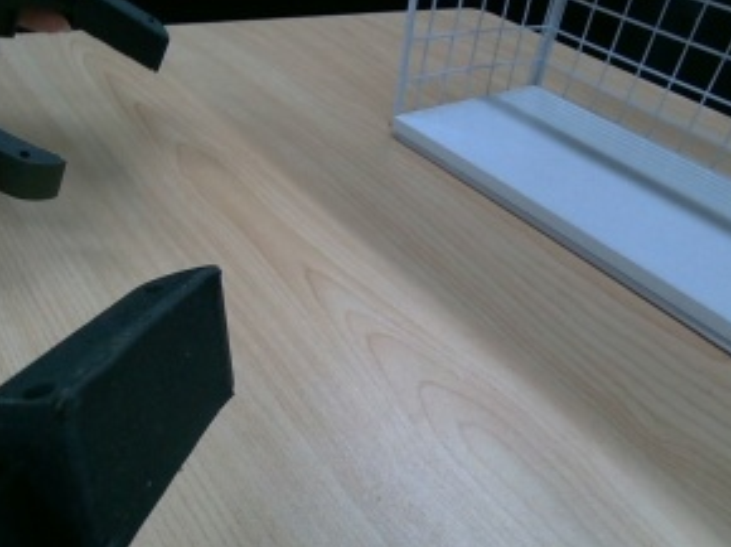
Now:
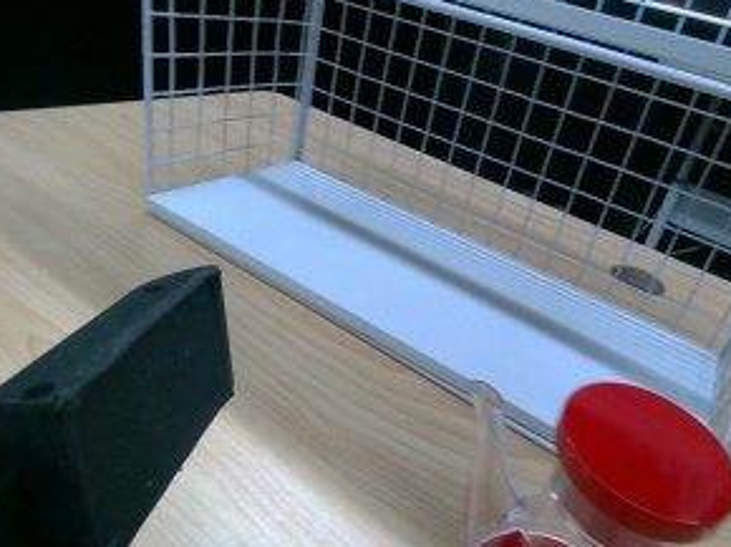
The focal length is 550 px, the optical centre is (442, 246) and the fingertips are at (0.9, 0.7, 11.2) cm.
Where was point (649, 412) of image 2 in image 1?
out of view
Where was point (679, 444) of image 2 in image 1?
out of view
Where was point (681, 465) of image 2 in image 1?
out of view
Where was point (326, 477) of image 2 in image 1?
[678, 500]
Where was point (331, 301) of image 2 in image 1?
[623, 256]
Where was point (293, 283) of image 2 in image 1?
[573, 229]
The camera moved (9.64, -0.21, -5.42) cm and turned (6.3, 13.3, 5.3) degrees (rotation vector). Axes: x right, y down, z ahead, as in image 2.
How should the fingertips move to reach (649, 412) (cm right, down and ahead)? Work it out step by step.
In image 1: out of view, so can't triangulate
Depth ≈ 14.2 cm
Right of the camera = (x - centre x) · depth / focal length = (649 - 442) · 14.2 / 550 = 5.3 cm
Down from the camera = (y - centre y) · depth / focal length = (412 - 246) · 14.2 / 550 = 4.3 cm
From the fingertips = (right, down, depth) - fingertips = (5.3, 4.3, 14.2) - (0.9, 0.7, 11.2) = (4.4, 3.6, 3.0) cm
Is that point where the fingertips would close? no
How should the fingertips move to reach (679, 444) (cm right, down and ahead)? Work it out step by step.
In image 1: out of view, so can't triangulate
Depth ≈ 13.4 cm
Right of the camera = (x - centre x) · depth / focal length = (679 - 442) · 13.4 / 550 = 5.8 cm
Down from the camera = (y - centre y) · depth / focal length = (444 - 246) · 13.4 / 550 = 4.8 cm
From the fingertips = (right, down, depth) - fingertips = (5.8, 4.8, 13.4) - (0.9, 0.7, 11.2) = (4.9, 4.1, 2.2) cm
Is that point where the fingertips would close? no
